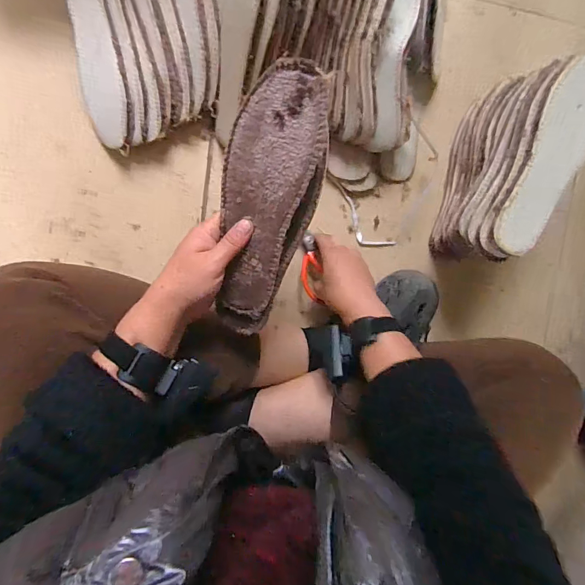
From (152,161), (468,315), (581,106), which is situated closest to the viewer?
(581,106)

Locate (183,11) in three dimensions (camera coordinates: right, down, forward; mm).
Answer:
(-138, -355, 498)

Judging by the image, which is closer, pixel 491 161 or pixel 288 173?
pixel 288 173

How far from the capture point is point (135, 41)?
503mm

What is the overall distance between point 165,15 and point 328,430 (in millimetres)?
568

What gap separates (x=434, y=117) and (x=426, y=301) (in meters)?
0.308

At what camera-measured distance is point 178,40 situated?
511 mm

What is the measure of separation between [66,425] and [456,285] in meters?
0.556

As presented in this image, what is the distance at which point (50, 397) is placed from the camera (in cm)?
33.8

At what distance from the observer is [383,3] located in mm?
483

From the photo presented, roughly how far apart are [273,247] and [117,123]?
0.314 metres

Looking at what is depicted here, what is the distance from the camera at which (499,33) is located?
1.977ft

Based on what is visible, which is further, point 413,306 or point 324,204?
point 324,204

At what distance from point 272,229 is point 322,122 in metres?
0.106

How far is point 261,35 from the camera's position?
1.453ft

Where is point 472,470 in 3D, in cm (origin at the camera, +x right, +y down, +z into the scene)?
(16.9, 16.7, 36.9)

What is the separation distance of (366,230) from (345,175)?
0.298 ft

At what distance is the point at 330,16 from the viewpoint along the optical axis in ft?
1.561

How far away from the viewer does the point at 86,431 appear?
0.335 m

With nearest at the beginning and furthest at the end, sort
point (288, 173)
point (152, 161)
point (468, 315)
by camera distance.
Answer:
point (288, 173) → point (152, 161) → point (468, 315)

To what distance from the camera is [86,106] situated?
0.556 metres

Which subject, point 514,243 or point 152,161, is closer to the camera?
point 514,243

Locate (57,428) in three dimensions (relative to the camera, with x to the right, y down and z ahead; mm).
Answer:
(-191, 110, 328)
